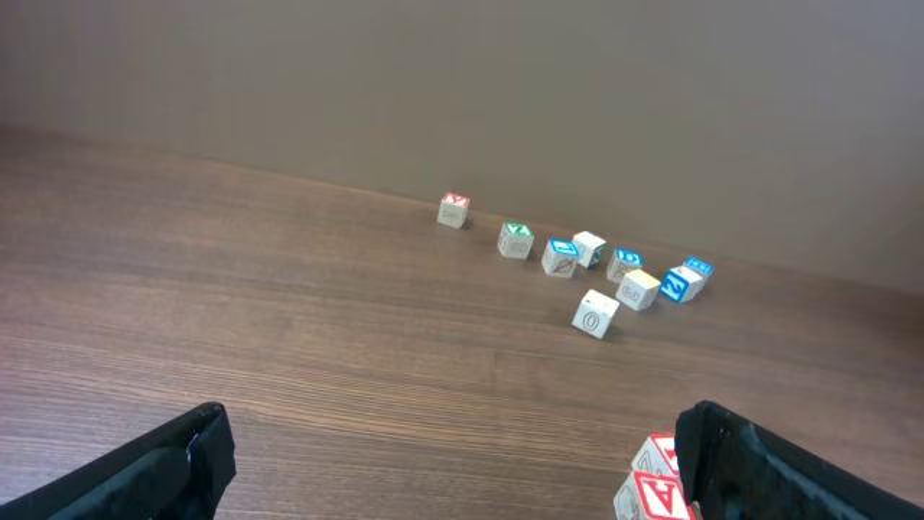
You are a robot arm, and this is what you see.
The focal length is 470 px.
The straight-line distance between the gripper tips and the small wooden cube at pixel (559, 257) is 43.3 cm.
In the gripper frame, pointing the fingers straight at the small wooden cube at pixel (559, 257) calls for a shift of 10.5 cm to the right and 15.1 cm down.
